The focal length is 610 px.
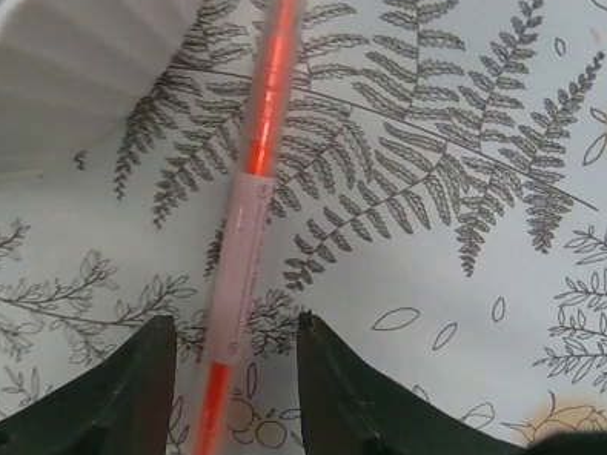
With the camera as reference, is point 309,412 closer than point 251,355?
Yes

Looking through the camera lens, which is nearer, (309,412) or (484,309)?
(309,412)

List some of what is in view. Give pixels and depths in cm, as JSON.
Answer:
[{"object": "orange-pink pen", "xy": [248, 215], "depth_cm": 14.6}]

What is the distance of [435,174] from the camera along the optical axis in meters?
0.155

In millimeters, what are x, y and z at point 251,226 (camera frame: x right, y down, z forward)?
(-13, 0, 147)

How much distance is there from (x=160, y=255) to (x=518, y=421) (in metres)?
0.104

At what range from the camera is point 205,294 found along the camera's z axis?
0.516 ft

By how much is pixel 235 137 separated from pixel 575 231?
0.088 metres

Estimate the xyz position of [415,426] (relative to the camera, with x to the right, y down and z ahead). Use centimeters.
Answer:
(1.5, 2.6, 8.1)

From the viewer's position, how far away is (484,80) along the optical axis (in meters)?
0.153

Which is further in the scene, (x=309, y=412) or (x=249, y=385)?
(x=249, y=385)

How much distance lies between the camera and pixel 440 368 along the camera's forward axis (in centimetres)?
16.1

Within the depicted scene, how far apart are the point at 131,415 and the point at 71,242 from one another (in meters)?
0.080

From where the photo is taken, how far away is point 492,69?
6.02 inches

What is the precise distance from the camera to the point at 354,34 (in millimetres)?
151

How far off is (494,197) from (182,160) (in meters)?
0.079

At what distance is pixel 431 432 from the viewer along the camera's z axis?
0.079 meters

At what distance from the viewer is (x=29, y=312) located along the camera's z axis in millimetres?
157
